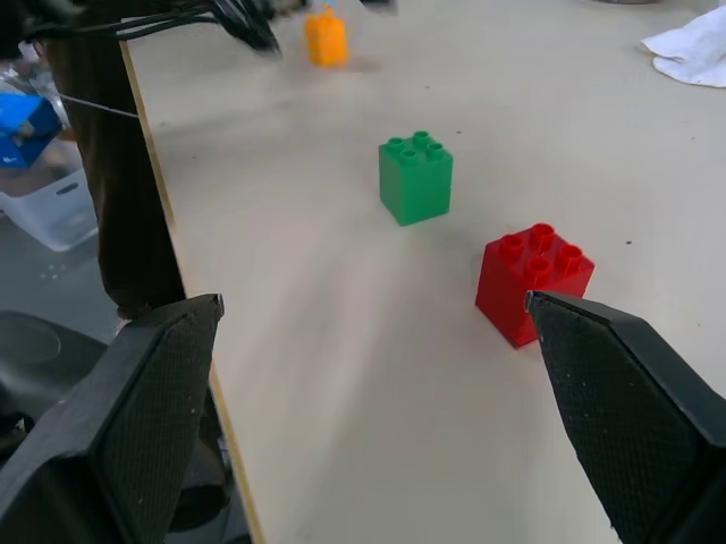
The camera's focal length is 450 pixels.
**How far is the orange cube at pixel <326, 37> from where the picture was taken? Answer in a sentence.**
The depth of the orange cube at pixel <326, 37> is 17.0 inches.

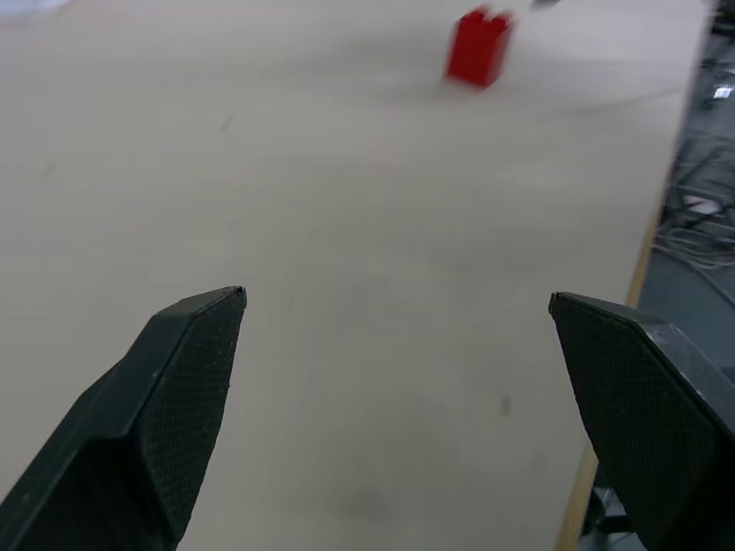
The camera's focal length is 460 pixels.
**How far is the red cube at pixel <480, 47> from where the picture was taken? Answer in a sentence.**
The depth of the red cube at pixel <480, 47> is 12.2 inches.

